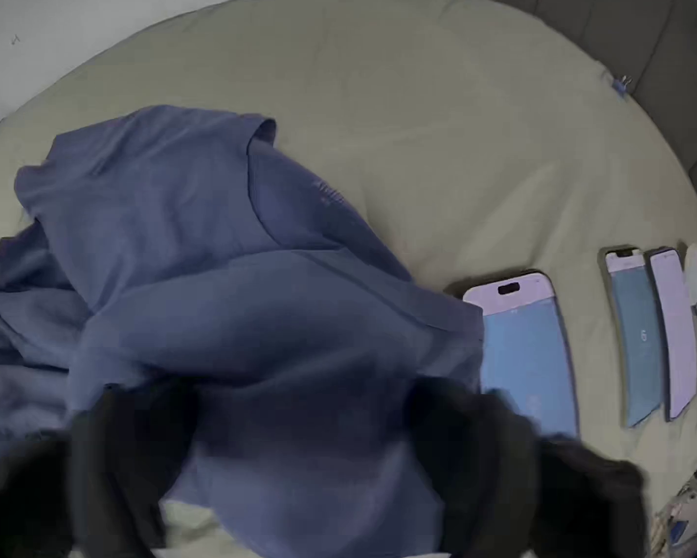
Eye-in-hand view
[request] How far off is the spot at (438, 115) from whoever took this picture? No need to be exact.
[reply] 21 centimetres
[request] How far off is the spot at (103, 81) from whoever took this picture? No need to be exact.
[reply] 28 centimetres
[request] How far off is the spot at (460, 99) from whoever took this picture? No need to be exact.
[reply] 21 centimetres
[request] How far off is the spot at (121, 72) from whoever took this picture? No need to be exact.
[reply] 29 centimetres
